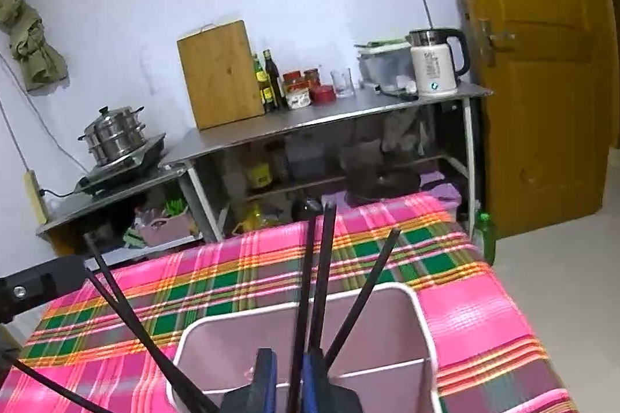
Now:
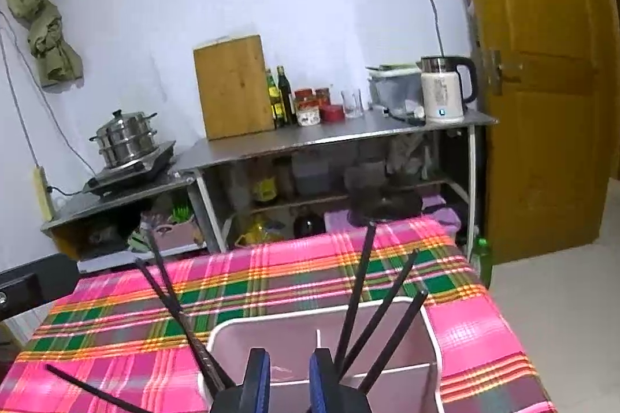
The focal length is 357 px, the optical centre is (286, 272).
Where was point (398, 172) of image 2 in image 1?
[394, 150]
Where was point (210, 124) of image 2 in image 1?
[199, 114]
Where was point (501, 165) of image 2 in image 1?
[498, 137]
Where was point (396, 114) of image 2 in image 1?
[387, 91]
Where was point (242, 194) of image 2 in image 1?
[237, 182]
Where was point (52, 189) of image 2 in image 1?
[44, 192]
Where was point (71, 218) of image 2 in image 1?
[65, 219]
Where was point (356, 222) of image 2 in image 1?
[354, 203]
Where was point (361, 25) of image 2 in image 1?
[346, 3]
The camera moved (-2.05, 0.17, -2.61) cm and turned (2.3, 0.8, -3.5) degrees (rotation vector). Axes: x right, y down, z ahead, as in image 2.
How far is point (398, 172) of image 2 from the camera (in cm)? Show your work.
Match in image 1: (394, 150)
Lens distortion: too large to triangulate
Depth: about 147.8 cm
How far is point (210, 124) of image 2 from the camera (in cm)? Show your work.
Match in image 1: (199, 114)
Lens distortion: too large to triangulate
Depth: about 149.4 cm
